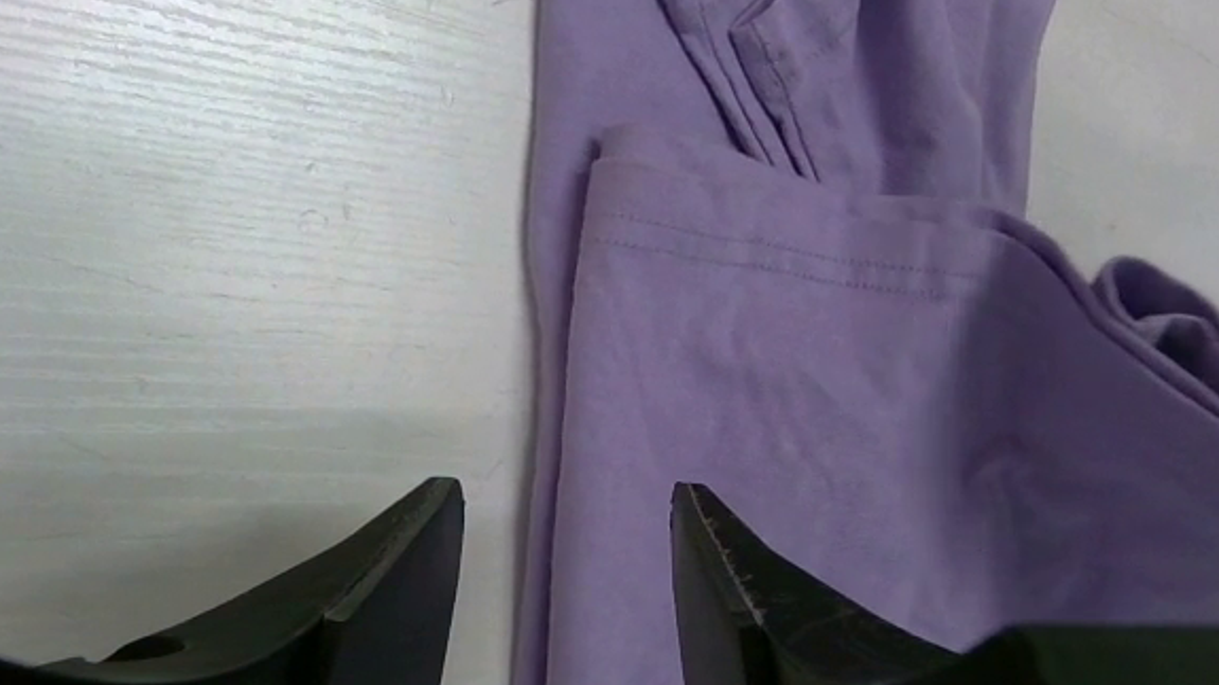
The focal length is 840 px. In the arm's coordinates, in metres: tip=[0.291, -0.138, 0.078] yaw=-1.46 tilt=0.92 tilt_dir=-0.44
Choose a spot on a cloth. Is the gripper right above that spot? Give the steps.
Cloth: pixel (842, 39)
Spot straight below the gripper: (420, 443)
Gap right in the image ≈ 0.133 m
Gap up in the image ≈ 0.113 m
Image right, in the arm's axes = (cos(yaw), sin(yaw)) = (cos(-1.46), sin(-1.46)) = (0.111, -0.994)
Image up, in the arm's axes = (-sin(yaw), cos(yaw)) = (0.994, 0.111)
Move = gap right · image right + gap up · image up = 0.133 · (0.111, -0.994) + 0.113 · (0.994, 0.111) = (0.127, -0.120) m
New position = tip + move = (0.291, -0.138) + (0.127, -0.120) = (0.418, -0.258) m
Distance to move = √(0.127² + (-0.120)²) = 0.175 m
Lined up (within 0.02 m)? 0.175 ≥ 0.02, so no
